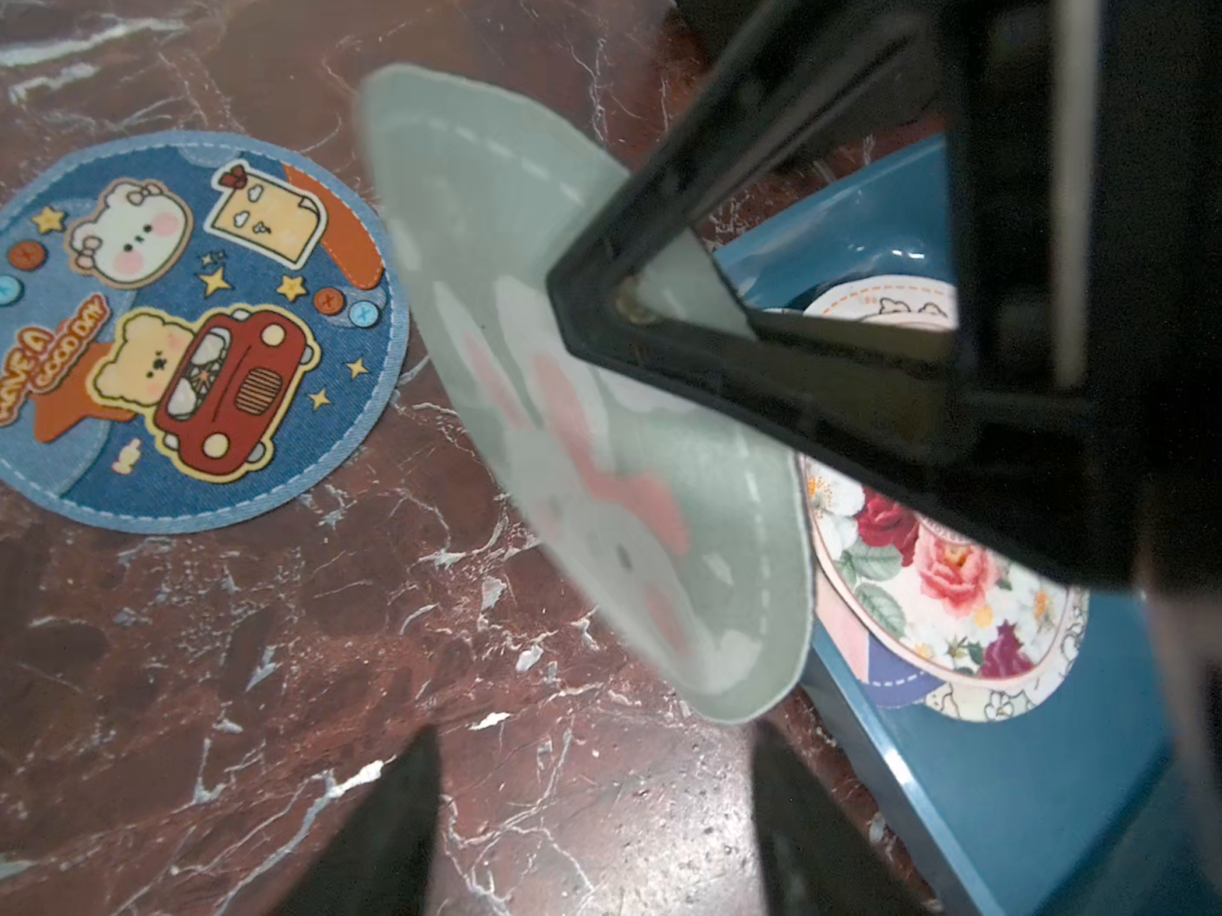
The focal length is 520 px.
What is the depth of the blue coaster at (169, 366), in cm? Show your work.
True size ≈ 18.2 cm
Edges: (175, 132), (175, 532)
Size in the image = 532 - 132 = 400 px
Depth = focal length * true size / size in the image = 520 * 18.2 / 400 = 23.7 cm
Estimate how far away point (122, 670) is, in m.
0.200
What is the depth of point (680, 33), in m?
0.340
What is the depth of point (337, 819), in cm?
20.3
